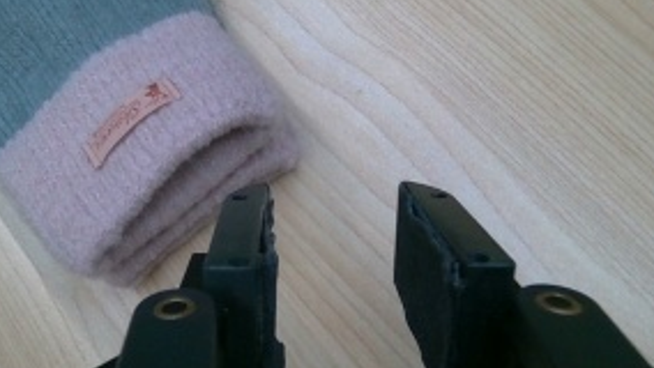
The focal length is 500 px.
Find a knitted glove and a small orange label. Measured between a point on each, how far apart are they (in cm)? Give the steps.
Knitted glove: at (139, 139), depth ≈ 13.9 cm
Small orange label: at (157, 93), depth ≈ 14.4 cm
Offset across the image ≈ 1.4 cm
Depth offset = 14.4 − 13.9 = 0.5 cm
Total distance = √(offset across the image² + depth offset²) = √(1.4² + 0.5²) = 1.5 cm
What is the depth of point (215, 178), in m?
0.157
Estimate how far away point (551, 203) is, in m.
0.175
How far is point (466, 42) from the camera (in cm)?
19.4
